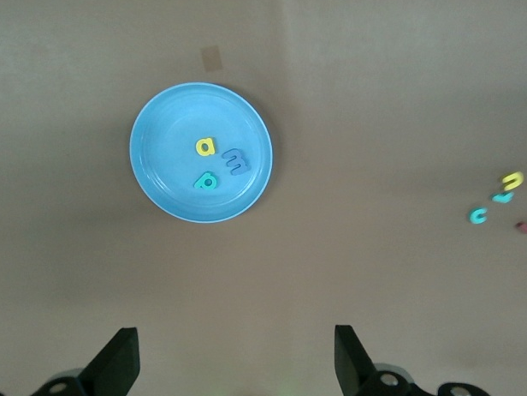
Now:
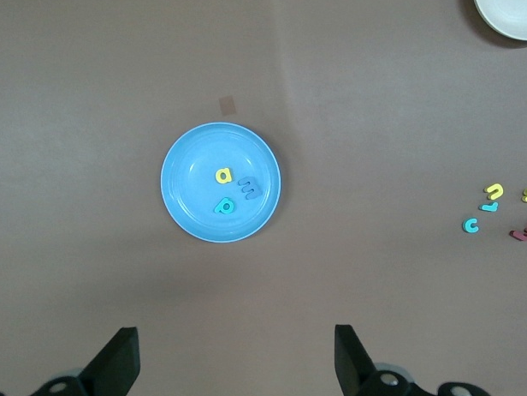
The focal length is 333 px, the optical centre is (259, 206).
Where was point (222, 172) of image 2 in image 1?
[204, 143]
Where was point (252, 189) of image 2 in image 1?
[239, 164]
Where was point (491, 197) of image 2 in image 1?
[506, 187]
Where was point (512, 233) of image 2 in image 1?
[519, 225]
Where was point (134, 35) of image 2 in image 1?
out of view
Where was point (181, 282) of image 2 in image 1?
[157, 259]
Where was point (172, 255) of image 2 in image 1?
[146, 231]
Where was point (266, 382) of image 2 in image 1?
[245, 355]
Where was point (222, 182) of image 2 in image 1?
[203, 154]
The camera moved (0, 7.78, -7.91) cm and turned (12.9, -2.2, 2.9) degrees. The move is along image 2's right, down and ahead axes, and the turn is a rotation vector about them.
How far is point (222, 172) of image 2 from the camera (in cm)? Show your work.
In image 1: (204, 143)
Lens distortion: small
With the camera's turn undone = (204, 143) rotated by (-12.9, 2.2, -2.9) degrees = (217, 221)
Parallax in y = 221 - 172 = 49 px
Pixels from centre = 221 - 206 = 15 px
Depth = (focal length × move down - pixels from centre × move ahead) / parallax = (333 × 7.78 - 15 × (-7.91)) / 49 = (2590.74 - (-118.65)) / 49 = 2709.39 / 49 = 55.3 cm
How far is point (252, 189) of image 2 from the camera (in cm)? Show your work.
In image 1: (239, 164)
Lens distortion: small
With the camera's turn undone = (239, 164) rotated by (-12.9, 2.2, -2.9) degrees = (252, 240)
Parallax in y = 240 - 189 = 51 px
Pixels from centre = 240 - 206 = 34 px
Depth = (focal length × move down - pixels from centre × move ahead) / parallax = (333 × 7.78 - 34 × (-7.91)) / 51 = (2590.74 - (-268.94)) / 51 = 2859.68 / 51 = 56.1 cm
